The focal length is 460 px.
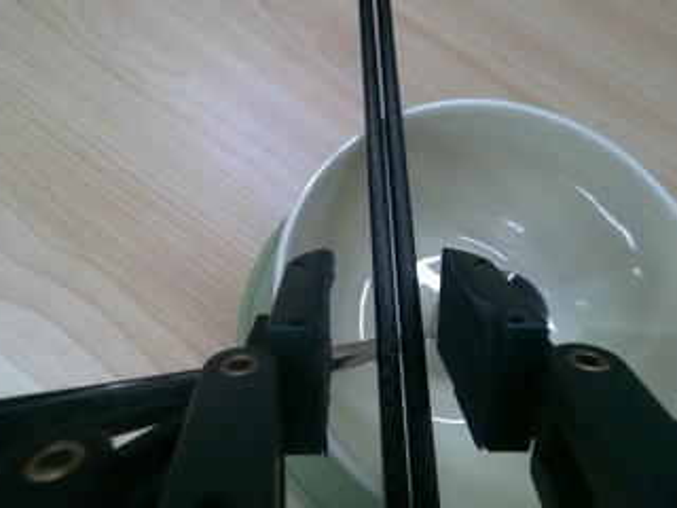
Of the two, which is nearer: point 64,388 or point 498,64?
point 64,388

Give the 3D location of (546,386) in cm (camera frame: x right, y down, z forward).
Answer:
(3.2, 2.0, 6.9)

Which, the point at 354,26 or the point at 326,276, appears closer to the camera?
the point at 326,276

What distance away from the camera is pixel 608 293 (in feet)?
0.507

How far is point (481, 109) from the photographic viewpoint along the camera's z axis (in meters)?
0.141

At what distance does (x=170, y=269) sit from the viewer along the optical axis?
19.0 cm

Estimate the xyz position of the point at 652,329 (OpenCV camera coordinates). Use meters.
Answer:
(0.097, 0.023, 0.139)

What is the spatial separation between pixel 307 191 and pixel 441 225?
7.0 centimetres

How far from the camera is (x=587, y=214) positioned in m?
0.151

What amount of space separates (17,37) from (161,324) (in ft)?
0.548

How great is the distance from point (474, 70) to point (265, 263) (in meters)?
0.147

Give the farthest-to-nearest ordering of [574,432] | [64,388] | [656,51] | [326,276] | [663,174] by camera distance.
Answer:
[656,51] > [663,174] > [64,388] > [326,276] > [574,432]

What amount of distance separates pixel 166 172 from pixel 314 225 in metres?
0.104

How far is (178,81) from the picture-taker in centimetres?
22.3

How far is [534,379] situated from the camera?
0.241ft

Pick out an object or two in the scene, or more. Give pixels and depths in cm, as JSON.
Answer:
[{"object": "pale bowl", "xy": [574, 244], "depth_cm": 16.0}]

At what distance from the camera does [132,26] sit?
233 mm

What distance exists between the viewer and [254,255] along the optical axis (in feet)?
0.636
